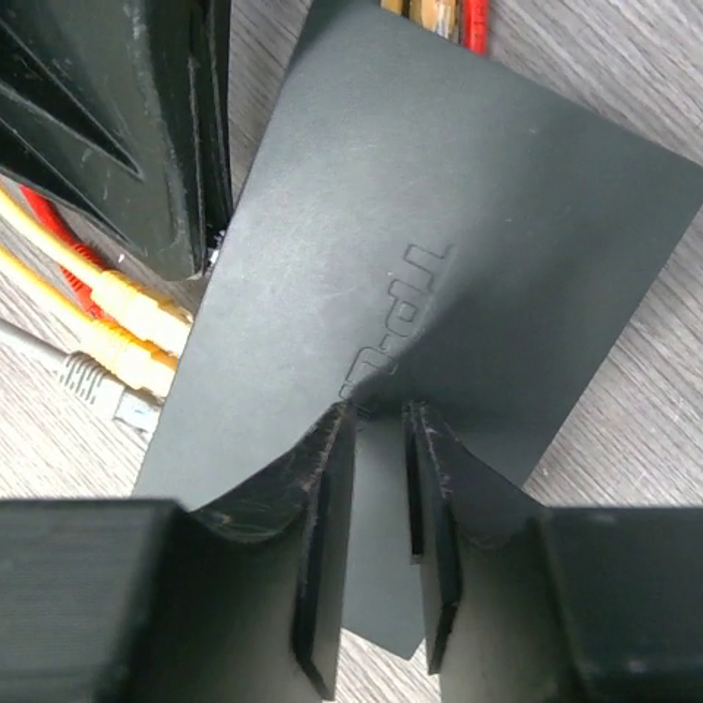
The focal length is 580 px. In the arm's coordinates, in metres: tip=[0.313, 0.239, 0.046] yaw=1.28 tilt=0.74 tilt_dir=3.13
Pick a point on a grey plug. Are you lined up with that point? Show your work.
Grey plug: pixel (103, 388)
Spot straight below the gripper: (382, 416)
Offset right in the image ~ -0.091 m
Offset up in the image ~ 0.001 m
Image right, in the arm's axes = (cos(yaw), sin(yaw)) = (cos(1.28), sin(1.28)) = (0.287, 0.958)
Image up, in the arm's axes = (-sin(yaw), cos(yaw)) = (-0.958, 0.287)
Move = offset right * image right + offset up * image up = -0.091 * (0.287, 0.958) + 0.001 * (-0.958, 0.287) = (-0.027, -0.087) m
Goal = tip + move = (0.313, 0.239) + (-0.027, -0.087) = (0.286, 0.152) m
Length of the move = sqrt((-0.027)**2 + (-0.087)**2) = 0.091 m
Lined up (within 0.02 m)? 0.091 >= 0.02, so no
